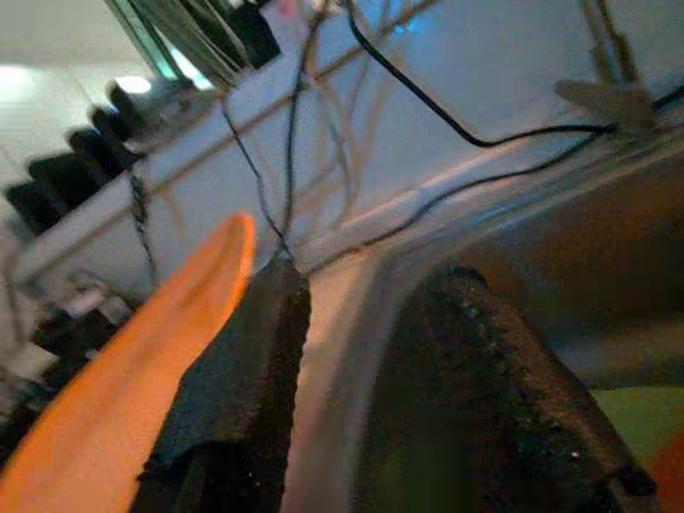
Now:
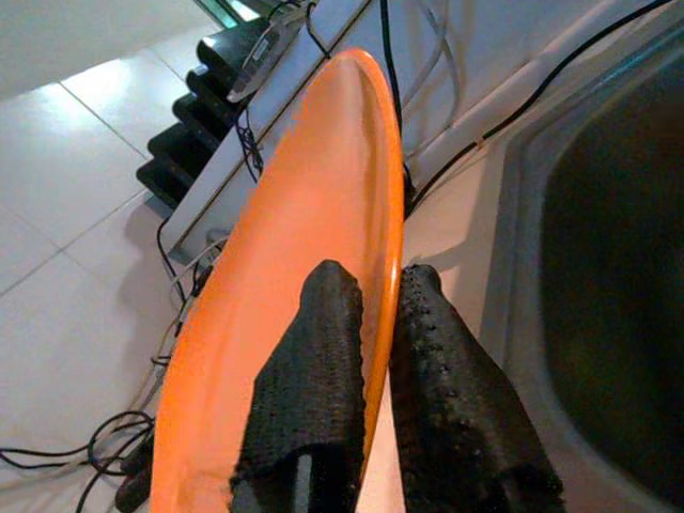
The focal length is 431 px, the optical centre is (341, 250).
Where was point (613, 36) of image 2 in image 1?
[477, 190]
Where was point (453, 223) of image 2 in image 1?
[316, 322]
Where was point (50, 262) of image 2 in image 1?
out of view
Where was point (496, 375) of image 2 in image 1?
on the gripper
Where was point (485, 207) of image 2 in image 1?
[347, 313]
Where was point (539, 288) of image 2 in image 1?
[366, 407]
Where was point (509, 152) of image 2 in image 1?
[380, 265]
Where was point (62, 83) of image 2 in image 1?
out of view
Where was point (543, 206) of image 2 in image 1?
[392, 326]
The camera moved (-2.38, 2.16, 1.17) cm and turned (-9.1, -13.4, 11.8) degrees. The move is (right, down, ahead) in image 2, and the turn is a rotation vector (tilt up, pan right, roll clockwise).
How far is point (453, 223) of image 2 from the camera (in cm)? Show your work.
Match in image 1: (316, 322)
Lens distortion: small
Without the rotation = (316, 322) rotated by (9.1, 13.4, -11.8) degrees = (425, 247)
Parallax in x = 425 - 453 = -28 px
Pixels from centre = 425 - 341 = 84 px
Depth = (focal length × move right - pixels from centre × move ahead) / parallax = (431 × (-2.38) - 84 × 1.17) / (-28) = (-1025.78 - 98.28) / (-28) = -1124.06 / (-28) = 40.1 cm
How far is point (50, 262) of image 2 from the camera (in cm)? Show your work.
Match in image 1: out of view, so can't triangulate
Depth by eye ≈ 73.3 cm
